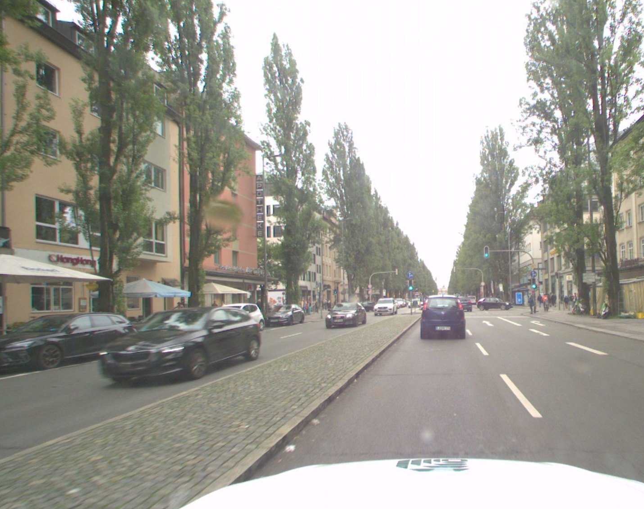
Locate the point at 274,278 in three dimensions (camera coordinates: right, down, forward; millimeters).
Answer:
(-4726, 2695, 51121)

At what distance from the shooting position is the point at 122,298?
24114 mm

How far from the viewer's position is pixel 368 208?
78.1m

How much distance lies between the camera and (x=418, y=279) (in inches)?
1523

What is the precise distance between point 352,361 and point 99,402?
4.41 meters

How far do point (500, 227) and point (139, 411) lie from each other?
70.7 metres

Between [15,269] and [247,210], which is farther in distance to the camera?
[247,210]

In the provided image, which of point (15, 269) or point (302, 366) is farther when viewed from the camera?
point (15, 269)

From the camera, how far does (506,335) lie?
51.7ft

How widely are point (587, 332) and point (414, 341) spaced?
7.90m

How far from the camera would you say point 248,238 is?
50030 millimetres

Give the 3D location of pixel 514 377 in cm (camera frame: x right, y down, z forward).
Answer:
(350, 221, 730)

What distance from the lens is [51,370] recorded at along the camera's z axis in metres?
13.2

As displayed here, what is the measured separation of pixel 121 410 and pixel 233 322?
4109 millimetres

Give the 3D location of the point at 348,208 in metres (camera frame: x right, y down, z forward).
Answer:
(5.24, -7.75, 76.90)

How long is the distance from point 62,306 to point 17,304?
3311 mm

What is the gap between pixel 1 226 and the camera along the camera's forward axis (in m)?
25.8

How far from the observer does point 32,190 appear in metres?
27.5

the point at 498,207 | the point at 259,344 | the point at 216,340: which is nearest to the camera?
the point at 216,340

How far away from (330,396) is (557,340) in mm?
10578

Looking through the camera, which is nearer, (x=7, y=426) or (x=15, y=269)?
(x=7, y=426)

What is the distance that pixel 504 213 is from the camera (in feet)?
230

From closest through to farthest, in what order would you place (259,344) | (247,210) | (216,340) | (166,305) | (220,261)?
(216,340) → (259,344) → (166,305) → (220,261) → (247,210)
